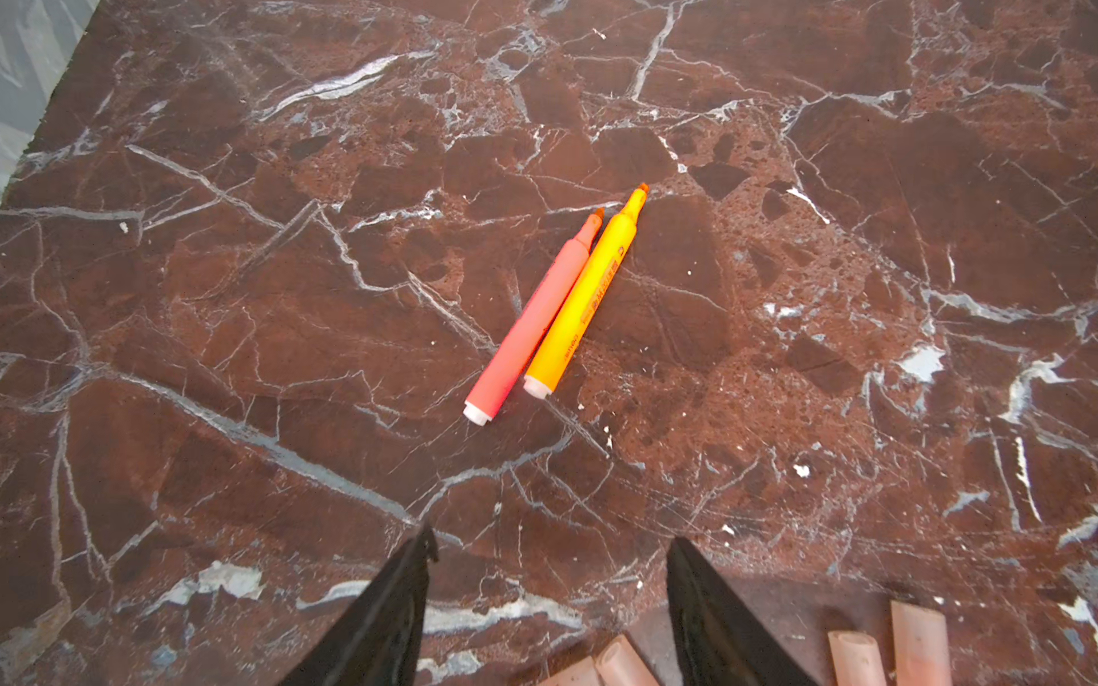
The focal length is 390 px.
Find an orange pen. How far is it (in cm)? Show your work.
Position in the image: (497, 379)
Opposite edges: (472, 421), (603, 210)
Apparent size = √((603 − 472)² + (421 − 210)²) = 248 px
Real size ≈ 12.3 cm
Distance from the camera = focal length × real size / apparent size = 390 × 12.3 / 248 = 19.3 cm
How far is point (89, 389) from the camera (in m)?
0.211
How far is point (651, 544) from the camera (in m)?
0.169
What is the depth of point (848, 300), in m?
0.194
